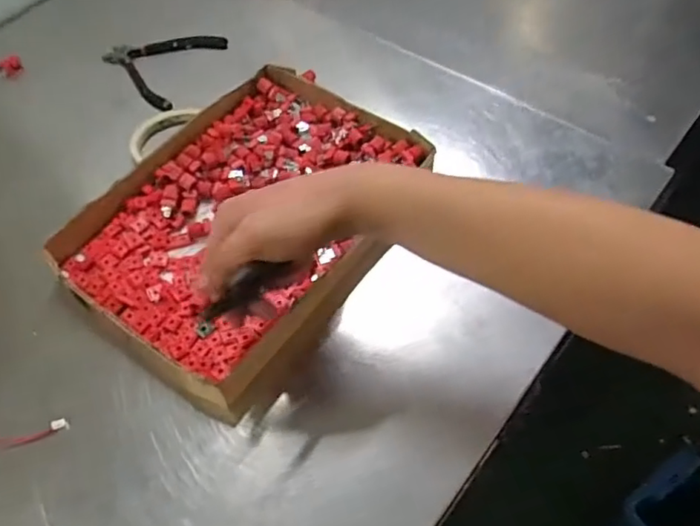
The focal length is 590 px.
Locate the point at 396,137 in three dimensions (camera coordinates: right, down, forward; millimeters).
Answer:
(46, -126, 592)

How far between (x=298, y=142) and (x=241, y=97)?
84mm

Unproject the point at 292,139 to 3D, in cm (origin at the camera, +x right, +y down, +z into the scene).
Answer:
(-5.9, -12.8, 61.3)

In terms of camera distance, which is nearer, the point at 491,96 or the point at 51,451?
the point at 51,451

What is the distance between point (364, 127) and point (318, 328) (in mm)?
231

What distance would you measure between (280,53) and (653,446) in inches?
23.19

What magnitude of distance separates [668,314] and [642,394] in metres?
0.104

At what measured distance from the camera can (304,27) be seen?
755mm

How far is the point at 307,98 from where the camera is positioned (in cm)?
63.6

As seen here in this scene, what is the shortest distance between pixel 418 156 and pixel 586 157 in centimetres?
17.2

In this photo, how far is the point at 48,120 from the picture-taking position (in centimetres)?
78.4

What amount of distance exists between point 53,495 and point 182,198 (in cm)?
27.6

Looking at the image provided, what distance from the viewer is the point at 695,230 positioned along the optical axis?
32.4 cm

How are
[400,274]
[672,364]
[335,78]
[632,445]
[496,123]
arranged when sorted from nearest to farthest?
[672,364] → [632,445] → [400,274] → [496,123] → [335,78]

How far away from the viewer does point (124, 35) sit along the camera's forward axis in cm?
75.8

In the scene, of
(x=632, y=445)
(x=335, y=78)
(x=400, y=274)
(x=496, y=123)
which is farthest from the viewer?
(x=335, y=78)

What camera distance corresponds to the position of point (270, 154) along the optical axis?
598mm

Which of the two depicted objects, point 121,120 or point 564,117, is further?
point 121,120

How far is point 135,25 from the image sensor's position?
29.93 inches

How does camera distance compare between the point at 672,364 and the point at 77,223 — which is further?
the point at 77,223

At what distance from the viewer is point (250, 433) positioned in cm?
45.6

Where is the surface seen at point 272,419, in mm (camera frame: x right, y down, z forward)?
(-61, 122, 461)

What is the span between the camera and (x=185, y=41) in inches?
29.04
